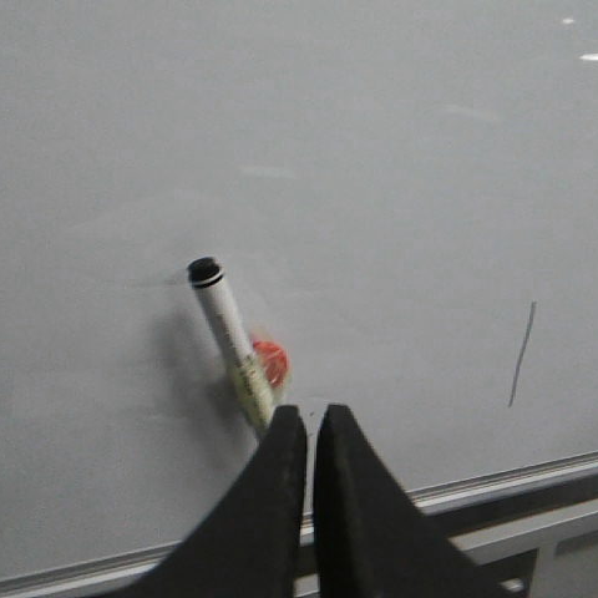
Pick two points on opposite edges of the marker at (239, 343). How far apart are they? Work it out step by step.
True span: about 1.4 cm
Edges: (221, 351), (250, 339)
Span in the image = sqrt((250 - 221)^2 + (351 - 339)^2) = 31 px
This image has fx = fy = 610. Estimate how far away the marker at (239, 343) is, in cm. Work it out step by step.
Depth = focal length * true span / span in the image = 610 * 1.4 / 31 = 27.5 cm
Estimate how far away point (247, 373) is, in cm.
29.3
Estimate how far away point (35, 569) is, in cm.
29.6
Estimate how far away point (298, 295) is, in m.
0.315
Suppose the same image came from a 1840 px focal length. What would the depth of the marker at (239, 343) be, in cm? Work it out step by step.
Depth = focal length * true span / span in the image = 1840 * 1.4 / 31 = 83.1 cm
